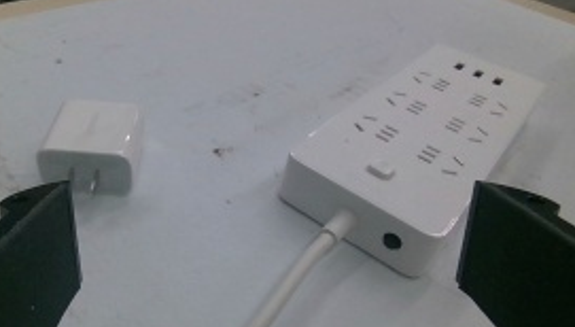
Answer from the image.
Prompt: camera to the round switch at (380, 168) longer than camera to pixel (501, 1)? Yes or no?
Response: no

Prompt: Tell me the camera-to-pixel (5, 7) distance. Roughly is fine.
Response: roughly 15 inches

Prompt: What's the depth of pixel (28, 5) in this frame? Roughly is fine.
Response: roughly 16 inches

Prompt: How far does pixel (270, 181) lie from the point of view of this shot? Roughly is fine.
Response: roughly 11 inches

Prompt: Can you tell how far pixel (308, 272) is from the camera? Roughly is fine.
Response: roughly 9 inches

